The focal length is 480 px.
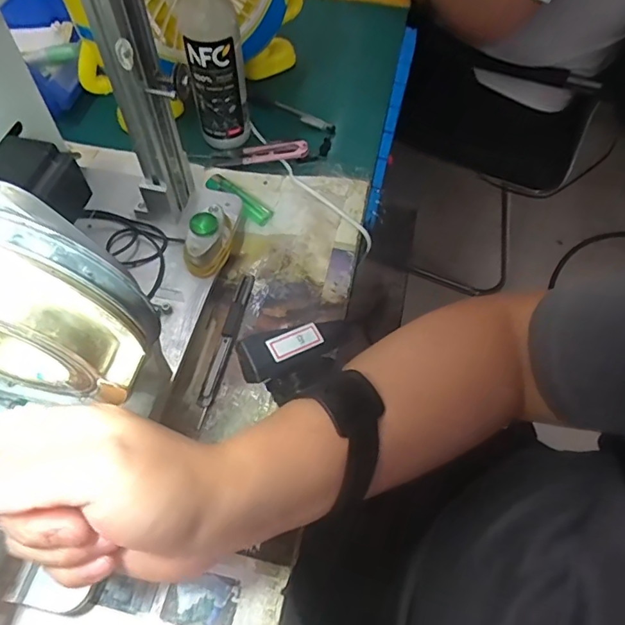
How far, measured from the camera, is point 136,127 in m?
0.36

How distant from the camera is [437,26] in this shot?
2.155ft

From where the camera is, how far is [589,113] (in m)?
0.84

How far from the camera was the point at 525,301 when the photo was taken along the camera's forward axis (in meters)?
0.34

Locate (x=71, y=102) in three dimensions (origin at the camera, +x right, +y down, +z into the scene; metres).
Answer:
(-0.260, -0.226, 0.520)

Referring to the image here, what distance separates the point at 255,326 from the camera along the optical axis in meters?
0.41

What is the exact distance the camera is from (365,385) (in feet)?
0.95

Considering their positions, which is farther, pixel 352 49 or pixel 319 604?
pixel 352 49

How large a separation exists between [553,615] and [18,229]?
34.6 cm

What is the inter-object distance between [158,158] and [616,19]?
0.68 meters

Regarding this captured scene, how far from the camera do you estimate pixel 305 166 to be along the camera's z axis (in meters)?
0.50

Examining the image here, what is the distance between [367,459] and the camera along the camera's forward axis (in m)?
0.28

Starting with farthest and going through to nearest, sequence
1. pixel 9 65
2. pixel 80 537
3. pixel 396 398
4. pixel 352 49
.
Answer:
pixel 352 49 > pixel 9 65 > pixel 396 398 > pixel 80 537

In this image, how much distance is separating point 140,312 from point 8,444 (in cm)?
8.8

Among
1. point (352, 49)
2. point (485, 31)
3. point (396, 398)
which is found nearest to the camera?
point (396, 398)

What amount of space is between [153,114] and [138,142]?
0.03 m

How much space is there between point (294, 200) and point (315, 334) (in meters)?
0.20

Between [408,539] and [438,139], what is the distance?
0.78 meters

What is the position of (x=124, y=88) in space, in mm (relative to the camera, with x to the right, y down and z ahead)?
(-128, -152, 328)

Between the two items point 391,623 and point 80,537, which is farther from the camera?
point 391,623

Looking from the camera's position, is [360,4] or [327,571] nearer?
[327,571]

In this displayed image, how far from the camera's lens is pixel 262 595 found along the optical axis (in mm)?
308

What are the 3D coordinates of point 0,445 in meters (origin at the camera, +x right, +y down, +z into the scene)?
(-0.150, 0.064, 0.232)
